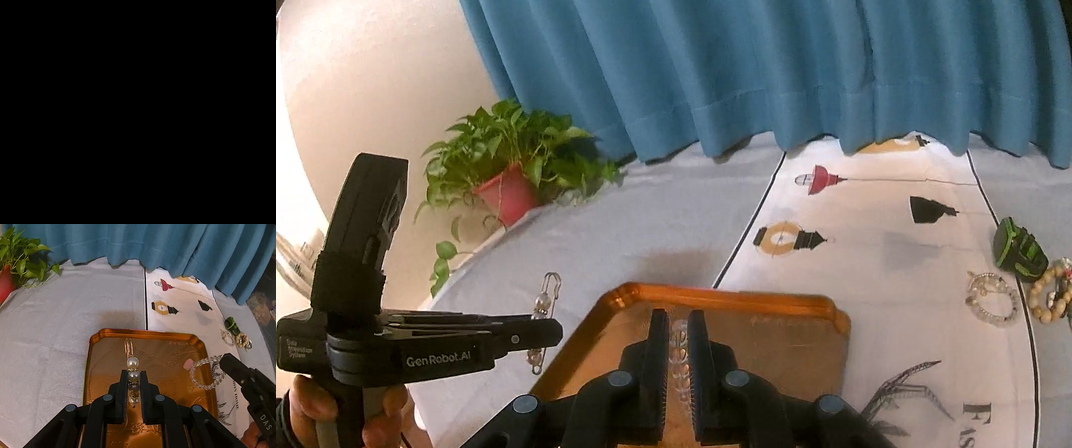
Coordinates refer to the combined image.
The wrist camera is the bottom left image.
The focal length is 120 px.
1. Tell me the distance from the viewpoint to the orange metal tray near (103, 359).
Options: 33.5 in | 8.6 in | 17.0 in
8.6 in
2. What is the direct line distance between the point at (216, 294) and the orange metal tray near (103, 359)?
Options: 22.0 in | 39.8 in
22.0 in
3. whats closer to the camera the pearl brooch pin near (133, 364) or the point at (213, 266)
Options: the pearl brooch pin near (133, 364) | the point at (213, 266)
the pearl brooch pin near (133, 364)
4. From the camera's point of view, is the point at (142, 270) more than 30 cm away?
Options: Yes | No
Yes
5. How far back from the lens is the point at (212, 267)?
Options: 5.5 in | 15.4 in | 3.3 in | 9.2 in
15.4 in
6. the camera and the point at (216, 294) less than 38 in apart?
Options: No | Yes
Yes
